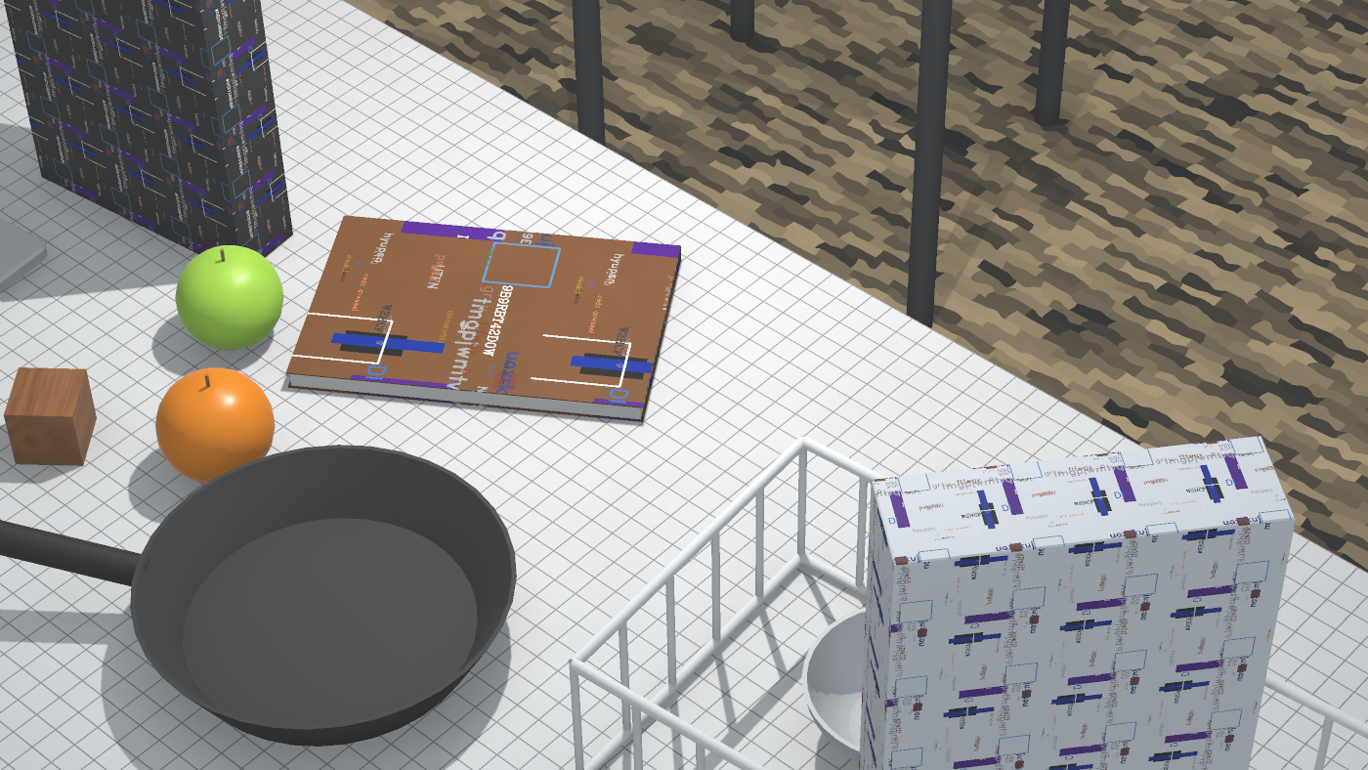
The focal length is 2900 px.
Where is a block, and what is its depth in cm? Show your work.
Pixel: (50, 416)
Opposite edges: (49, 464), (51, 368)
Apparent size = √((51 − 49)² + (464 − 368)²) = 96 px
True size ≈ 6.4 cm
Depth = focal length × true size / apparent size = 2900 × 6.4 / 96 = 193.3 cm
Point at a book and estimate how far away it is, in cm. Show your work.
Pixel: (488, 319)
Opposite edges: (313, 300), (663, 334)
Apparent size = √((663 − 313)² + (334 − 300)²) = 352 px
True size ≈ 25.0 cm
Depth = focal length × true size / apparent size = 2900 × 25.0 / 352 = 206.0 cm
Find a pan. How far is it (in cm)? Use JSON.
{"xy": [311, 590], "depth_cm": 185.4}
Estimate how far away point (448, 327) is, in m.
2.019
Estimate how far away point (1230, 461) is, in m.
1.500
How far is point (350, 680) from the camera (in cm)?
179.9
